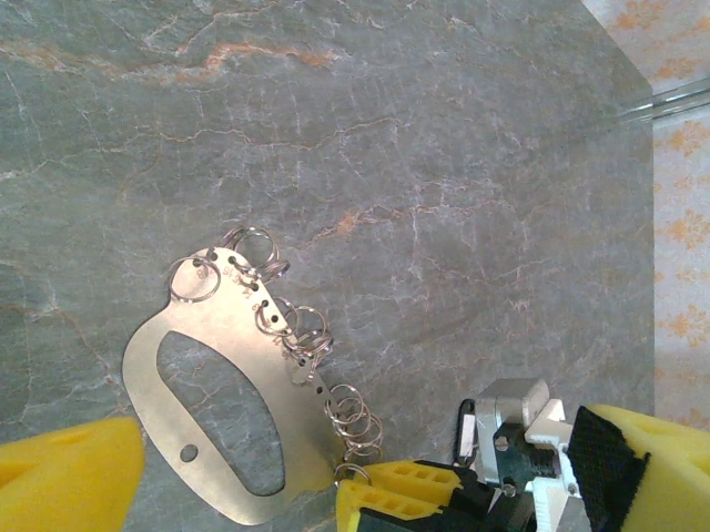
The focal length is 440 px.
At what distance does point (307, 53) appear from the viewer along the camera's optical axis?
10.07 inches

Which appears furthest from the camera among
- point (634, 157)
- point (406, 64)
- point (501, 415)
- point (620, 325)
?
point (634, 157)

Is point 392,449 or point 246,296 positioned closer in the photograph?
point 246,296

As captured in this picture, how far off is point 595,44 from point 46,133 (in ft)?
1.944

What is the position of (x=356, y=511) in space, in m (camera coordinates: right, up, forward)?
(0.003, -0.120, 0.213)

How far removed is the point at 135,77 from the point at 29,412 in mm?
147

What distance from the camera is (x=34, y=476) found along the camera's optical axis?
0.214 ft

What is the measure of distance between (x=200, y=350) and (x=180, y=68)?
0.446 ft

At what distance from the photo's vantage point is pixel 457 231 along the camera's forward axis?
0.336 meters

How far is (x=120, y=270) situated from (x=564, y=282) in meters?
0.408

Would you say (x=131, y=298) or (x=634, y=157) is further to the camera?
(x=634, y=157)

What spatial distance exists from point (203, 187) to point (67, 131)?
59 mm

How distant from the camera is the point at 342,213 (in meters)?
0.266

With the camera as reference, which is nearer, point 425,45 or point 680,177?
point 425,45

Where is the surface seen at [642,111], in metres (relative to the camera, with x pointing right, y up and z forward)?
(0.424, 0.225, 0.624)

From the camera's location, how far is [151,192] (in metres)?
0.197

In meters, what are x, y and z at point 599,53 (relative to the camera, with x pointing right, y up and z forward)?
(0.309, 0.264, 0.534)

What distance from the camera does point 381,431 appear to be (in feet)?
0.906

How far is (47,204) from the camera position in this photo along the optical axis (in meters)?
0.172

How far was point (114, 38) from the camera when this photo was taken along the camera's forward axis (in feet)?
0.626

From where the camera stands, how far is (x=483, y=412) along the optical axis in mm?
183

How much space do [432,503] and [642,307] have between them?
0.502 meters

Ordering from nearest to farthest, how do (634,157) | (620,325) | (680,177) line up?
(620,325)
(634,157)
(680,177)
